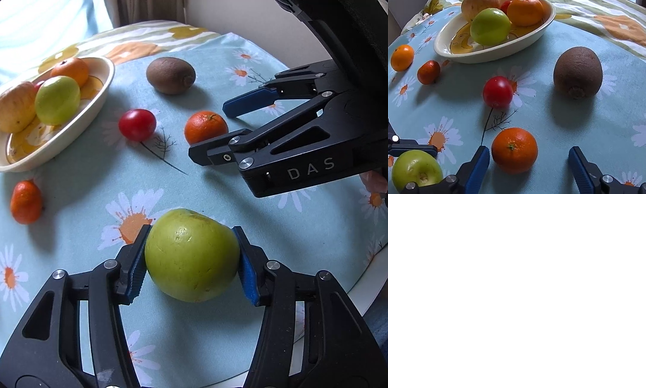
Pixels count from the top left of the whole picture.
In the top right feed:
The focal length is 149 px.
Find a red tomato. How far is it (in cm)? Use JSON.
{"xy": [498, 91], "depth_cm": 13.4}
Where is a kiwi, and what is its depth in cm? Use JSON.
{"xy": [577, 72], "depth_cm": 12.2}
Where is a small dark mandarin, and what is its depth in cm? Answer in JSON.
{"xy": [428, 72], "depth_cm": 16.5}
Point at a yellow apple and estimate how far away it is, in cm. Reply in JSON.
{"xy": [480, 4], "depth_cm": 18.3}
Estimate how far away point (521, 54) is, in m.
0.187
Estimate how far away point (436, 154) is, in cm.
13.4
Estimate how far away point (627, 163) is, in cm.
10.9
